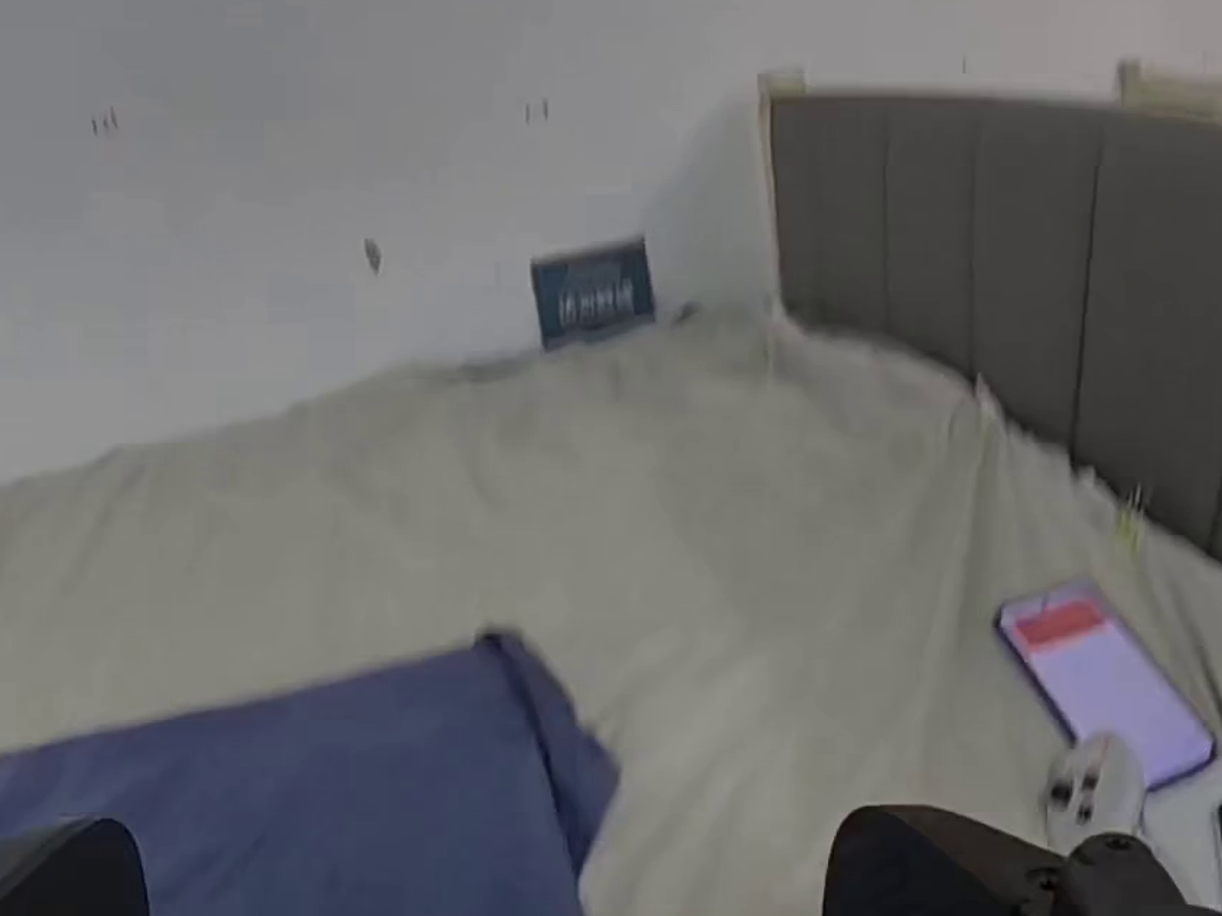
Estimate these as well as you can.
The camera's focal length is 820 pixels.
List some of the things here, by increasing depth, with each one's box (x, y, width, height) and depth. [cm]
- white game controller: [1043, 734, 103, 123]; 29.8 cm
- smartphone with lit screen: [995, 583, 221, 208]; 39.3 cm
- dark blue sign: [531, 239, 124, 109]; 120.8 cm

